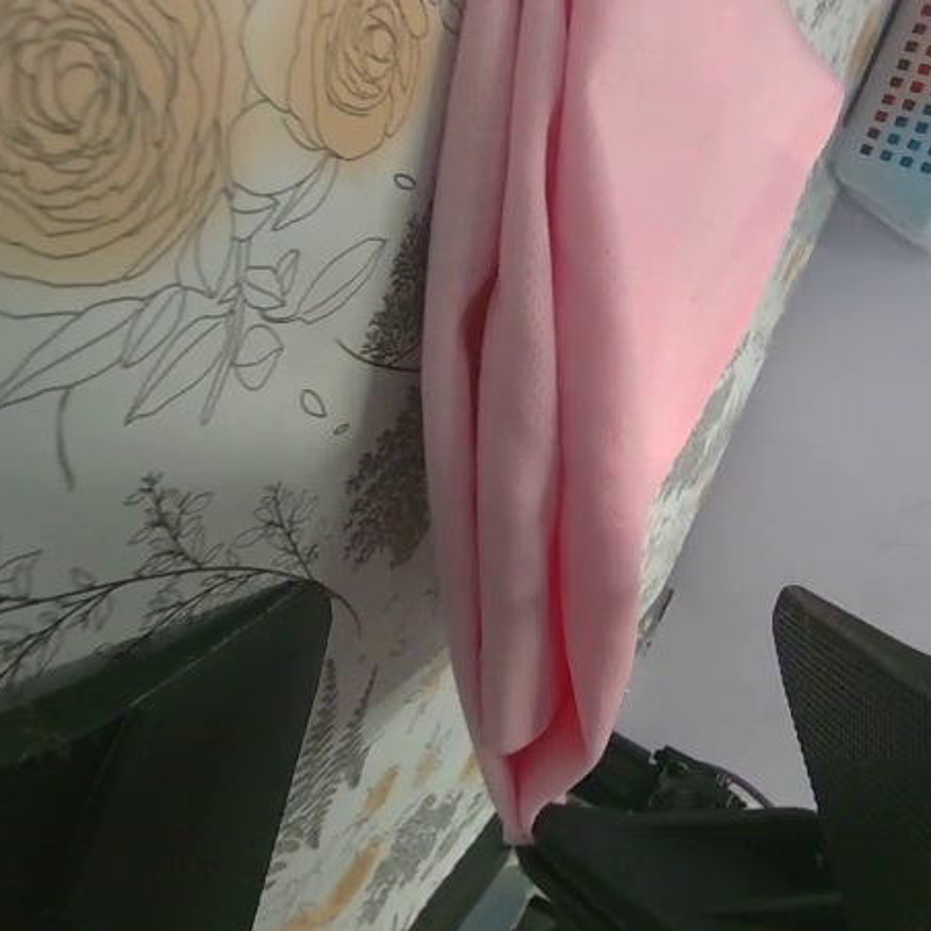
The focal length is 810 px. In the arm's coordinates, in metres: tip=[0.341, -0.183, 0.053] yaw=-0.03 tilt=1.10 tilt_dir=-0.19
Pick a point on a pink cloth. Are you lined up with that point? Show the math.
Pink cloth: pixel (633, 145)
Where the gripper would land if lowered vertically: (542, 599)
Offset right in the picture ≈ 0.073 m
Offset up in the picture ≈ 0.043 m
Picture right, in the arm's axes = (cos(yaw), sin(yaw)) = (cos(-0.03), sin(-0.03)) = (1.000, -0.030)
Picture up, in the arm's axes = (-sin(yaw), cos(yaw)) = (0.030, 1.000)
Move = offset right · picture right + offset up · picture up = 0.073 · (1.000, -0.030) + 0.043 · (0.030, 1.000) = (0.074, 0.041) m
Target = tip + move = (0.341, -0.183) + (0.074, 0.041) = (0.415, -0.142) m
Length of the move = √(0.074² + 0.041²) = 0.085 m
Lined up (within 0.02 m)? 0.085 ≥ 0.02, so no
